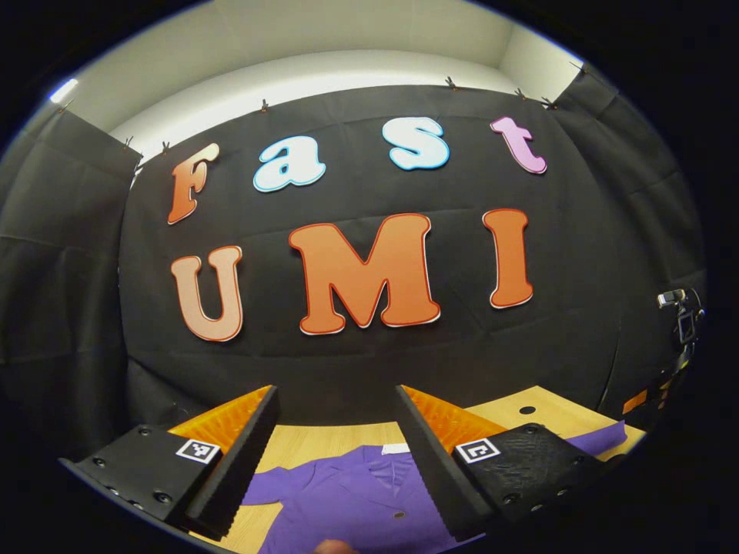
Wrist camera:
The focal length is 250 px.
**Question:** What's the depth to pixel (317,117), in inches?
**Answer:** 27.0 in

**Question:** Tell me how far into the scene pixel (456,161) sits, measured from the camera. [inches]
**Answer:** 25.1 in

**Question:** If I'm looking through this camera, how far away is pixel (477,273), in inches?
**Answer:** 25.3 in

